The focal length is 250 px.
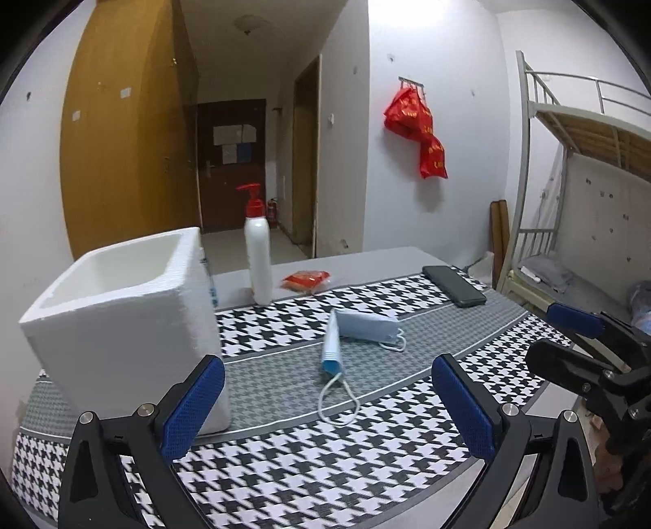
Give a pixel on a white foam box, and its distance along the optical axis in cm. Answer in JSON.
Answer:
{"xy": [122, 317], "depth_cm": 12.2}

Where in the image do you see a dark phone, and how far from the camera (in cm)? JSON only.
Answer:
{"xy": [453, 285], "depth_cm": 47.2}

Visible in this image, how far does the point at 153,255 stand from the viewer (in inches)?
9.81

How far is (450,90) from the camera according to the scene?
1.224 m

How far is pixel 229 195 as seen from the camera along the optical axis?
11.218ft

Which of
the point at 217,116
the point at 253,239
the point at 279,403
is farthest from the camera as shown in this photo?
the point at 217,116

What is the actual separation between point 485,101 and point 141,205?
8.471 ft

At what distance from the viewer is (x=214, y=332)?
10.37 inches

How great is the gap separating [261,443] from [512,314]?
0.475 metres

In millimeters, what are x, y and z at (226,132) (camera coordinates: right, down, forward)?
(-1472, -2210, 2973)

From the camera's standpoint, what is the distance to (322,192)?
6.566 ft

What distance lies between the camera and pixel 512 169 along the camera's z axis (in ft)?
5.629

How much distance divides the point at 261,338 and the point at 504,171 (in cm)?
250.5

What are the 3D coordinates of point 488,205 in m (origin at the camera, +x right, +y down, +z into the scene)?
(1.430, -0.691, 1.821)

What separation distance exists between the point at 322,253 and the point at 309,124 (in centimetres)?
150.3

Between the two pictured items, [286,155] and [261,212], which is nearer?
[261,212]

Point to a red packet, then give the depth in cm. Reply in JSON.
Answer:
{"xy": [307, 280], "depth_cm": 45.7}

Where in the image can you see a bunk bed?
[600, 141]

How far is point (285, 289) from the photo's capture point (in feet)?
1.540

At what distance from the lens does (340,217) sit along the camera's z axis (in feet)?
5.759

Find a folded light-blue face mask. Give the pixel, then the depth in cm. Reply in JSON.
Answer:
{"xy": [350, 329], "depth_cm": 33.1}

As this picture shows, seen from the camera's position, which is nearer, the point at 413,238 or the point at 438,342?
the point at 438,342
